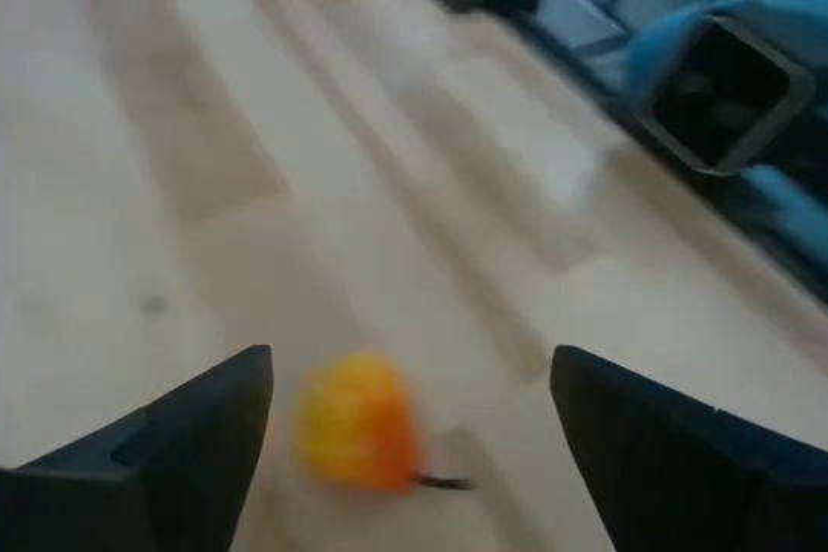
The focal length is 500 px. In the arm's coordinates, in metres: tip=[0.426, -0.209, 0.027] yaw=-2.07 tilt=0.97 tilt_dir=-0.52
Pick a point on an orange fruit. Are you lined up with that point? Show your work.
Orange fruit: at (353, 422)
Going straight down, the gripper lands at: (409, 421)
Offset right in the picture ≈ -0.015 m
Offset up in the picture ≈ -0.009 m
Picture right, in the arm's axes = (cos(yaw), sin(yaw)) = (cos(-2.07), sin(-2.07)) = (-0.479, -0.878)
Picture up, in the arm's axes = (-sin(yaw), cos(yaw)) = (0.878, -0.479)
Move = offset right × picture right + offset up × picture up = -0.015 × (-0.479, -0.878) + (-0.009) × (0.878, -0.479) = (-0.001, 0.017) m
Goal = tip + move = (0.426, -0.209) + (-0.001, 0.017) = (0.425, -0.192) m
Length of the move = √((-0.001)² + 0.017²) = 0.017 m
Lined up (within 0.02 m)? 0.017 < 0.02, so yes
